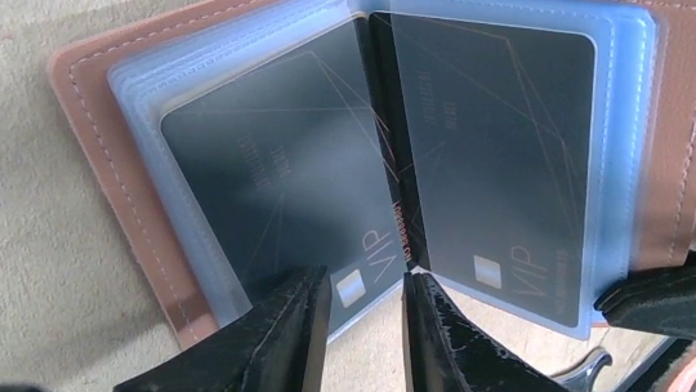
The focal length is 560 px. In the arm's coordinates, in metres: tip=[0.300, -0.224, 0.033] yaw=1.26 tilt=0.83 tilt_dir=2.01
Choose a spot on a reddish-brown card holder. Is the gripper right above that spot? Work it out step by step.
Reddish-brown card holder: pixel (663, 70)
Spot straight below the gripper: (342, 266)
Gap right in the image ~ 0.034 m
Gap up in the image ~ 0.058 m
Image right, in the arm's axes = (cos(yaw), sin(yaw)) = (cos(1.26), sin(1.26)) = (0.306, 0.952)
Image up, in the arm's axes = (-sin(yaw), cos(yaw)) = (-0.952, 0.306)
Move = gap right * image right + gap up * image up = 0.034 * (0.306, 0.952) + 0.058 * (-0.952, 0.306) = (-0.045, 0.050) m
Target = tip + move = (0.300, -0.224) + (-0.045, 0.050) = (0.255, -0.174) m
Distance to move = sqrt((-0.045)**2 + 0.050**2) = 0.067 m
Lined up (within 0.02 m)? 0.067 >= 0.02, so no
